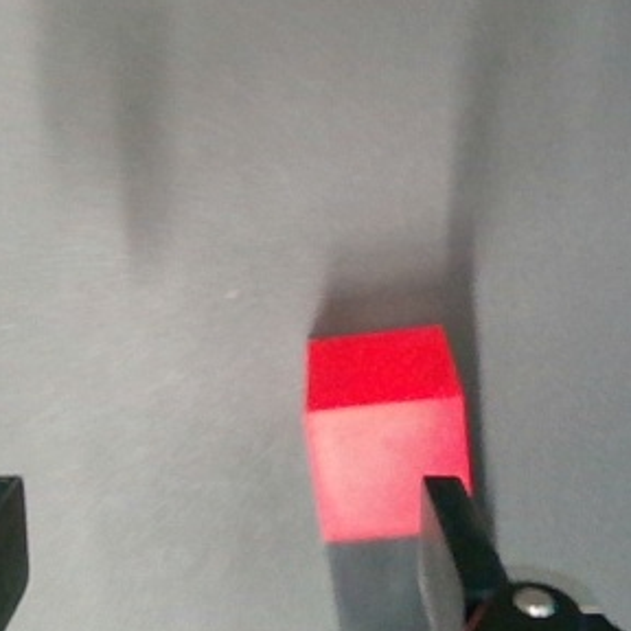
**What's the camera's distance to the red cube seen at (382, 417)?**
The camera is 7.1 inches from the red cube seen at (382, 417).

